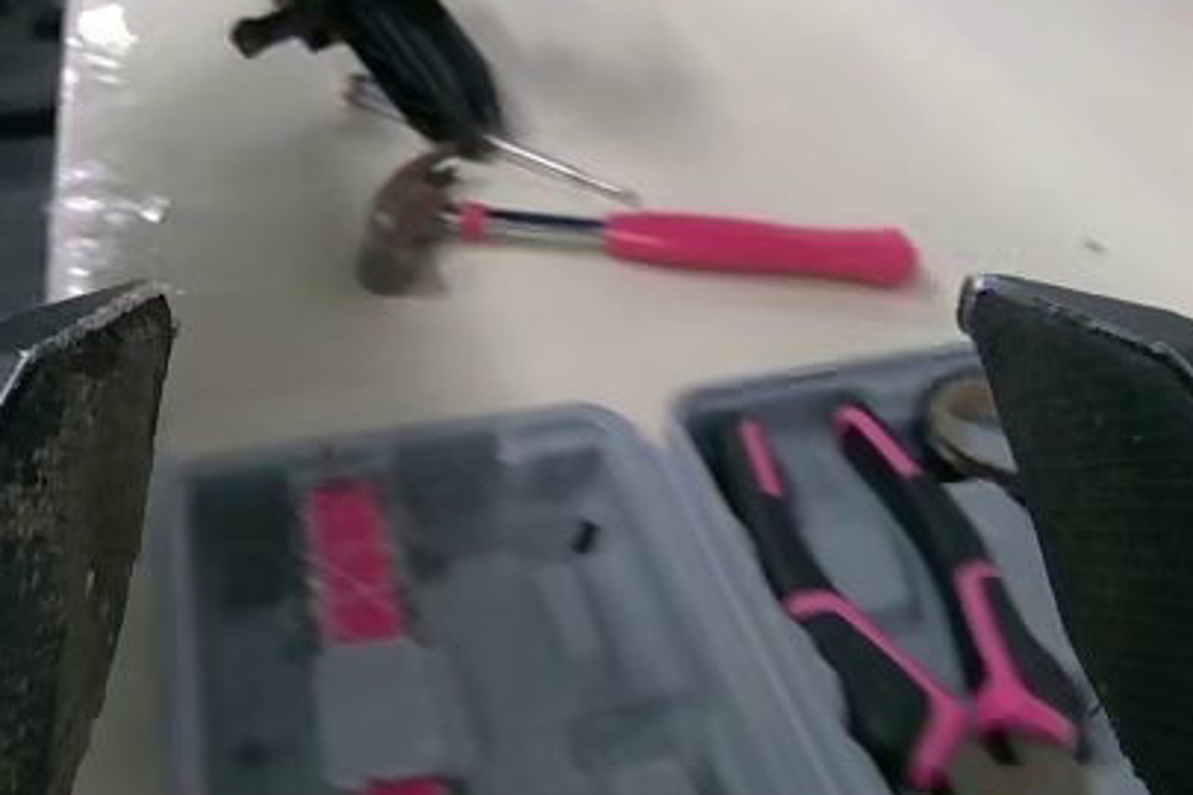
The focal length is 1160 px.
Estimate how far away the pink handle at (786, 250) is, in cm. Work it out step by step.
True size ~ 10.0 cm
Opposite edges: (605, 236), (916, 260)
Apparent size = sqrt((916 - 605)**2 + (260 - 236)**2) = 312 px
Depth = focal length * true size / apparent size = 1160 * 10.0 / 312 = 37.2 cm
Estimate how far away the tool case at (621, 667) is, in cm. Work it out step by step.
True size ~ 16.7 cm
Opposite edges: (161, 687), (952, 653)
Apparent size = sqrt((952 - 161)**2 + (687 - 653)**2) = 792 px
Depth = focal length * true size / apparent size = 1160 * 16.7 / 792 = 24.5 cm
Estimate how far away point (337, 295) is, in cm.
36.7
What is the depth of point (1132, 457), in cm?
7.7
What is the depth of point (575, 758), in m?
0.23
